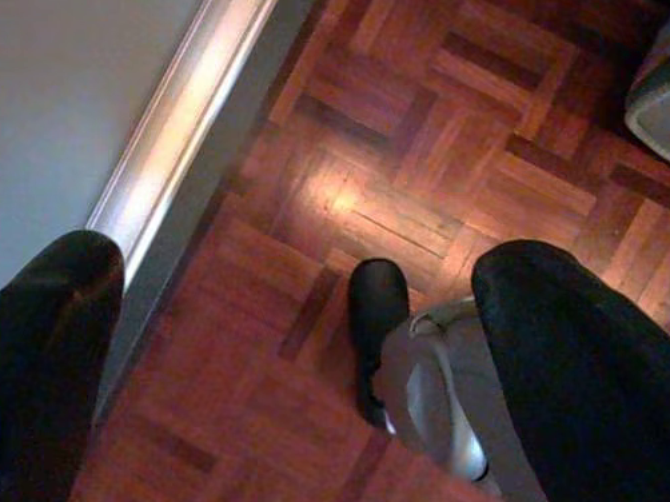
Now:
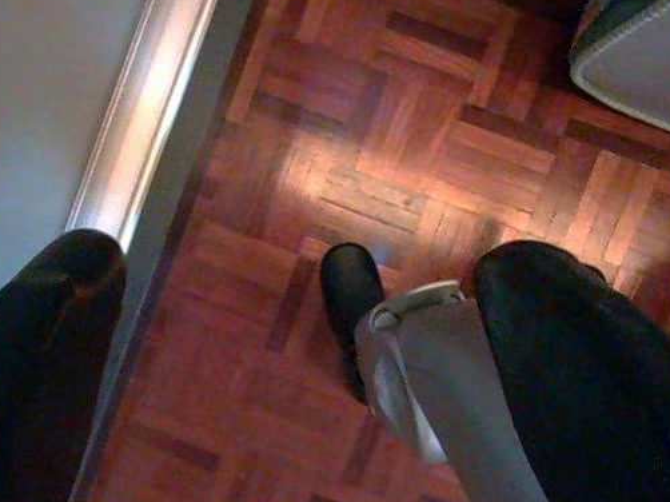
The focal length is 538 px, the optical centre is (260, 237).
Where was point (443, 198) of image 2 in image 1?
[478, 226]
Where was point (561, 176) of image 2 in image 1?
[600, 220]
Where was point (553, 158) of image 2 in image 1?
[594, 201]
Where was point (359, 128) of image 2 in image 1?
[401, 145]
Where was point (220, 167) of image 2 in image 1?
[256, 166]
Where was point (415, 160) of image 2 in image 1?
[454, 185]
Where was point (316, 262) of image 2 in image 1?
[341, 274]
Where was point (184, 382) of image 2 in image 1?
[191, 379]
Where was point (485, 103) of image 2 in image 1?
[532, 136]
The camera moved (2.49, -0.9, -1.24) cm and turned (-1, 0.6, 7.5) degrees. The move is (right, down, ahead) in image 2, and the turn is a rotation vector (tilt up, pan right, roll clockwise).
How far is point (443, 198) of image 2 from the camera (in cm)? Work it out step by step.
Match in image 1: (478, 226)
Lens distortion: small
With the camera's turn undone = (478, 226) rotated by (1, -0.6, -7.5) degrees = (468, 189)
Disparity in x = 468 − 443 = 25 px
Pixels from centre = 468 − 260 = 208 px
Depth = (focal length × move right − pixels from centre × move ahead) ÷ disparity = (538 × 2.49 − 208 × (-1.24)) ÷ 25 = (1339.62 − (-257.92)) ÷ 25 = 1597.54 ÷ 25 = 63.9 cm
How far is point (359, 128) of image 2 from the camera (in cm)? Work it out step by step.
Match in image 1: (401, 145)
Lens distortion: small
With the camera's turn undone = (401, 145) rotated by (1, -0.6, -7.5) degrees = (382, 118)
Disparity in x = 382 − 359 = 23 px
Pixels from centre = 382 − 260 = 122 px
Depth = (focal length × move right − pixels from centre × move ahead) ÷ disparity = (538 × 2.49 − 122 × (-1.24)) ÷ 23 = (1339.62 − (-151.28)) ÷ 23 = 1490.9 ÷ 23 = 64.8 cm
